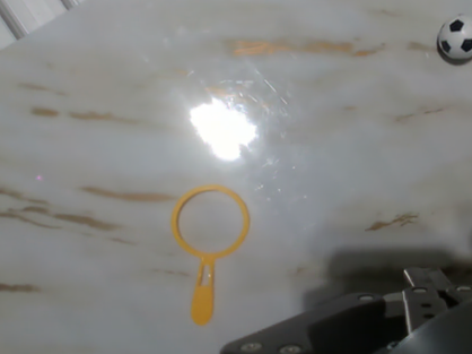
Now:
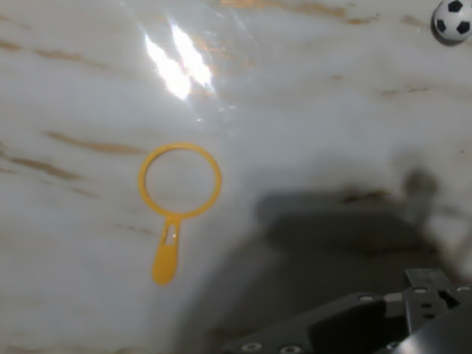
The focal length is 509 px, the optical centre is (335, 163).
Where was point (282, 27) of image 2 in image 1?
[294, 67]
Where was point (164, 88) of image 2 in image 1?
[190, 137]
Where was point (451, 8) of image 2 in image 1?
[452, 28]
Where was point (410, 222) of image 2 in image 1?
[441, 243]
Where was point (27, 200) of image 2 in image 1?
[71, 253]
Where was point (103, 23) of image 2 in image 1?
[130, 83]
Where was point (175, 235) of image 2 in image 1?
[209, 276]
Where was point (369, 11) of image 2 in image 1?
[376, 43]
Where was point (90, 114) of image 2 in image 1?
[124, 167]
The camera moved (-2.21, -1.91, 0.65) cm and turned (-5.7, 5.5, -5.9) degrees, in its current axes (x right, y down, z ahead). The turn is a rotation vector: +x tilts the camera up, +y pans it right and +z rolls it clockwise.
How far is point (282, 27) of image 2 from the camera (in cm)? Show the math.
Match in image 1: (294, 67)
Lens distortion: small
With the camera's turn undone = (294, 67) rotated by (5.7, -5.5, 5.9) degrees = (256, 6)
Shift in x = 256 − 282 = -26 px
Pixels from centre = 256 − 335 = -79 px
Depth = (focal length × move right − pixels from centre × move ahead) ÷ shift = (509 × (-2.21) − (-79) × 0.65) ÷ (-26) = (-1124.89 − (-51.35)) ÷ (-26) = -1073.54 ÷ (-26) = 41.3 cm
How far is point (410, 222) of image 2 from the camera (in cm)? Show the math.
Match in image 1: (441, 243)
Lens distortion: small
With the camera's turn undone = (441, 243) rotated by (5.7, -5.5, 5.9) degrees = (384, 199)
Shift in x = 384 − 410 = -26 px
Pixels from centre = 384 − 335 = 49 px
Depth = (focal length × move right − pixels from centre × move ahead) ÷ shift = (509 × (-2.21) − 49 × 0.65) ÷ (-26) = (-1124.89 − 31.85) ÷ (-26) = -1156.74 ÷ (-26) = 44.5 cm
